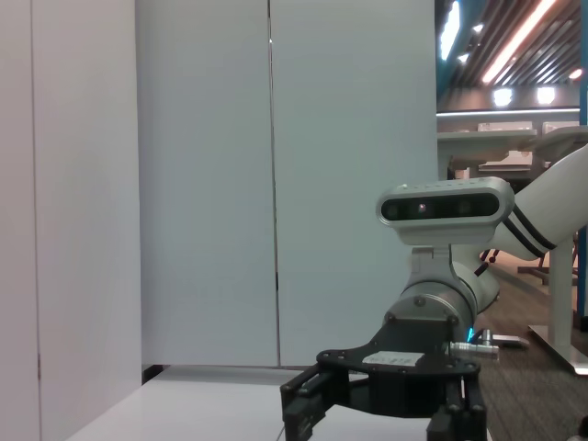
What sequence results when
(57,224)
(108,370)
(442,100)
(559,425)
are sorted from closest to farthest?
(57,224) < (108,370) < (559,425) < (442,100)

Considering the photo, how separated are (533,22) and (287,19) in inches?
209.60

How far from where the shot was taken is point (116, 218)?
121.3 cm

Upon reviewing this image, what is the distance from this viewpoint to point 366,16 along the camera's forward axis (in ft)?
3.98

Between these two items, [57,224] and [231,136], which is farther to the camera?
[231,136]

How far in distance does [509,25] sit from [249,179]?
18.683 feet

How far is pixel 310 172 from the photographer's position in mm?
1265

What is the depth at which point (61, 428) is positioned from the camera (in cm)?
102.4

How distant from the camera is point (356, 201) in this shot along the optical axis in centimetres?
124.8

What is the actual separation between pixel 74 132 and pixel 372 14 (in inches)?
26.12

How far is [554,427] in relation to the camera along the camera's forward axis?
2.33m

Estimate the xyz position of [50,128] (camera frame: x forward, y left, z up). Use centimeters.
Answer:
(100.1, 42.0, 16.8)

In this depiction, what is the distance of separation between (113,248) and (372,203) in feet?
1.87

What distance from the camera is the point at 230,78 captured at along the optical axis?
1286 mm

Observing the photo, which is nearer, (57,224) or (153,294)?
(57,224)

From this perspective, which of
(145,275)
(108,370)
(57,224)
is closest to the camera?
(57,224)

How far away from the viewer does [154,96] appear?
52.02 inches

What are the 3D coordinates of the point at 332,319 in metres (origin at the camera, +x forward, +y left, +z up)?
(1.276, -0.101, -0.220)

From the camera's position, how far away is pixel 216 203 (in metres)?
1.31

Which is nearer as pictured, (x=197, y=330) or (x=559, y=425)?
(x=197, y=330)

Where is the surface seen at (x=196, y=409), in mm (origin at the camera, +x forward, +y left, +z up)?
(1153, 188, -382)

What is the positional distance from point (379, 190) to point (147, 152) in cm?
55.3

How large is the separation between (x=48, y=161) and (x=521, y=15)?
589.4cm
